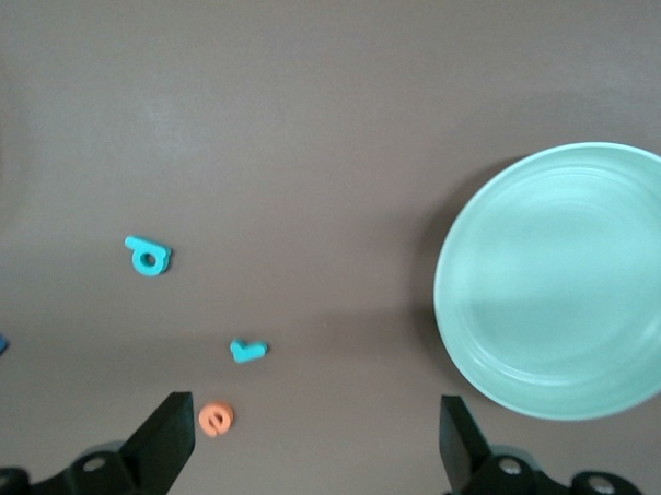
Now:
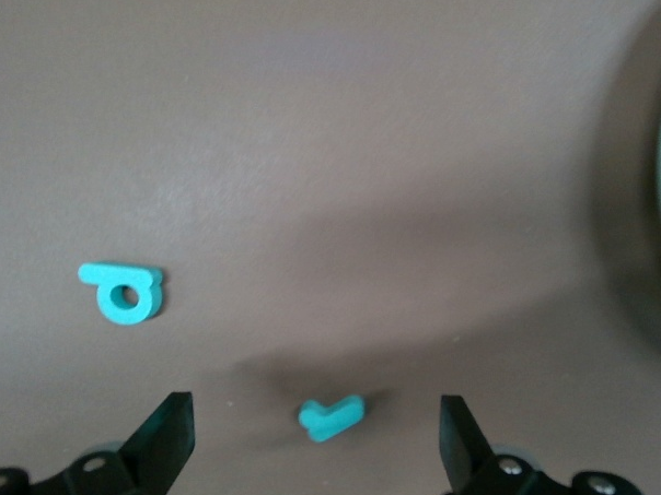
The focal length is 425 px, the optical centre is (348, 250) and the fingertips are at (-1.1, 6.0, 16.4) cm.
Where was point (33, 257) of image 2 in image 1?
[98, 223]
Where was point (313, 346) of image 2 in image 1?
[246, 309]
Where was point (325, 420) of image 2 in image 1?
[244, 351]
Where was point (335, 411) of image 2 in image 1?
[250, 347]
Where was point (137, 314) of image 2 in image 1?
[153, 270]
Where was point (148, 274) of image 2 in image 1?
[163, 251]
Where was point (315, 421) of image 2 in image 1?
[238, 350]
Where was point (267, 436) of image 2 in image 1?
[210, 353]
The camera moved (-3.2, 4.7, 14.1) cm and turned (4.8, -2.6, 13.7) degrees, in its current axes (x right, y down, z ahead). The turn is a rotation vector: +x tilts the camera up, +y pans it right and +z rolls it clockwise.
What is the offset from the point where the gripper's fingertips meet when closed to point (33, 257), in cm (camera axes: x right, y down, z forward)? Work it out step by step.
In image 1: (98, 223)
Lens distortion: small
Without the rotation = (98, 223) rotated by (-4.8, 2.6, -13.7) degrees = (127, 315)
Disparity in x = 127 - 33 = 94 px
Pixels from centre = 127 - 348 = -221 px
Depth = (focal length * move right - pixels from centre * move ahead) / disparity = (425 * (-3.2) - (-221) * 14.1) / 94 = (-1360 - (-3116.1)) / 94 = 1756.1 / 94 = 18.7 cm
Right of the camera ≈ -14.1 cm
Down from the camera ≈ 0.3 cm
From the fingertips = (right, down, depth) - fingertips = (-14.1, 0.3, 18.7) - (-1.1, 6.0, 16.4) = (-13.0, -5.7, 2.3) cm
Between the fingers? no
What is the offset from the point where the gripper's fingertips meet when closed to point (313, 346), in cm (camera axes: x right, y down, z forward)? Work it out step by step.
In image 1: (246, 309)
Lens distortion: small
Without the rotation = (246, 309) rotated by (-4.8, 2.6, -13.7) degrees = (286, 365)
Disparity in x = 286 - 313 = -27 px
Pixels from centre = 286 - 348 = -62 px
Depth = (focal length * move right - pixels from centre * move ahead) / disparity = (425 * (-3.2) - (-62) * 14.1) / (-27) = (-1360 - (-874.2)) / (-27) = -485.8 / (-27) = 18.0 cm
Right of the camera = (x - centre x) * depth / focal length = (313 - 348) * 18.0 / 425 = -1.5 cm
Down from the camera = (y - centre y) * depth / focal length = (346 - 250) * 18.0 / 425 = 4.1 cm
From the fingertips = (right, down, depth) - fingertips = (-1.5, 4.1, 18.0) - (-1.1, 6.0, 16.4) = (-0.4, -1.9, 1.6) cm
Between the fingers? no
